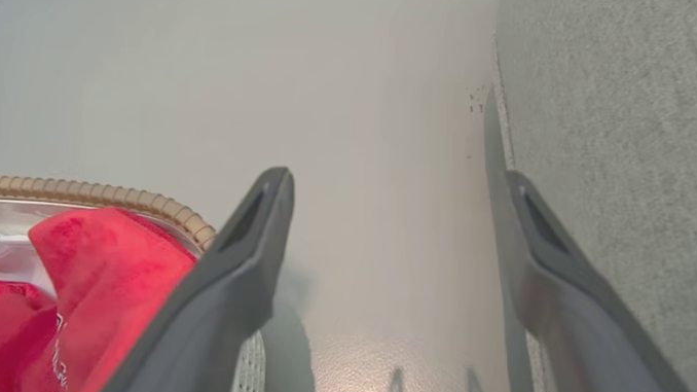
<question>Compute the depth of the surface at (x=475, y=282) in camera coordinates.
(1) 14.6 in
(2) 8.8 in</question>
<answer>(1) 14.6 in</answer>
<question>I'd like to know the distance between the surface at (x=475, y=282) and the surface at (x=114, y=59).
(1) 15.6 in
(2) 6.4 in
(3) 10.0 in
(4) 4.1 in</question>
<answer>(1) 15.6 in</answer>
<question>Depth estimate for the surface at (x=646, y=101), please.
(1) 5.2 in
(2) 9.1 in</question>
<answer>(1) 5.2 in</answer>
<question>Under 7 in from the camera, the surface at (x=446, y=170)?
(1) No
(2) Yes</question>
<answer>(1) No</answer>
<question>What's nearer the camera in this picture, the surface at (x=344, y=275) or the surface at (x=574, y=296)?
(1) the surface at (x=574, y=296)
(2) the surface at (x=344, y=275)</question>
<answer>(1) the surface at (x=574, y=296)</answer>
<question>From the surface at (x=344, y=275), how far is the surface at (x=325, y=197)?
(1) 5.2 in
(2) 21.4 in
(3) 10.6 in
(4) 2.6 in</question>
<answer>(4) 2.6 in</answer>
